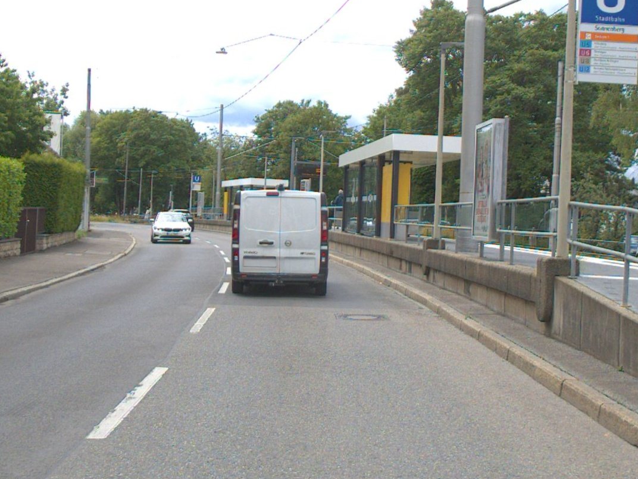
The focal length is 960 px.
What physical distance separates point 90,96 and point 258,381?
56.2 metres

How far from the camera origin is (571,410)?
7870 mm

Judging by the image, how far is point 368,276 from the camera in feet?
81.1

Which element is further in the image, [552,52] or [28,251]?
[552,52]

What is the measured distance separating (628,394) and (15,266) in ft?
60.2

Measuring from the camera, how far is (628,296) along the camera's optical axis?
9.39 meters

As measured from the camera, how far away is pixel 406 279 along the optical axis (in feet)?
69.7

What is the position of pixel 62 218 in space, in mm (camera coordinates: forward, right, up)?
(33014, -8858, 679)

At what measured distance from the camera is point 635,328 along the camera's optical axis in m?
8.73

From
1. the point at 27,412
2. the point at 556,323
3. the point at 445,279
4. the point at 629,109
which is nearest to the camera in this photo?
the point at 27,412

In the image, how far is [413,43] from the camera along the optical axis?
201 ft

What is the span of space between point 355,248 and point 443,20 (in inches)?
1201

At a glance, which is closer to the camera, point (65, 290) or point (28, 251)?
point (65, 290)

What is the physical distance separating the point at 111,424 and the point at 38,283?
12884 mm

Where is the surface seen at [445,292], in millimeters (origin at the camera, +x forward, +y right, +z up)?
(17560, 2293, -903)

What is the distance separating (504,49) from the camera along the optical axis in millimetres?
59671

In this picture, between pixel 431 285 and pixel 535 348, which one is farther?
pixel 431 285

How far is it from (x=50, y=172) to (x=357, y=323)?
21.3 metres

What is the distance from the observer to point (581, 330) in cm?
1033

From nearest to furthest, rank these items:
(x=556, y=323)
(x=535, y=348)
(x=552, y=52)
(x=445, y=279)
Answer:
(x=535, y=348) → (x=556, y=323) → (x=445, y=279) → (x=552, y=52)

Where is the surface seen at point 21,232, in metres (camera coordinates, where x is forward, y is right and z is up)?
(27.78, -8.68, 0.20)

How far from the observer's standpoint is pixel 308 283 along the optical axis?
1755 cm

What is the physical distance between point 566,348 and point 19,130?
106 ft
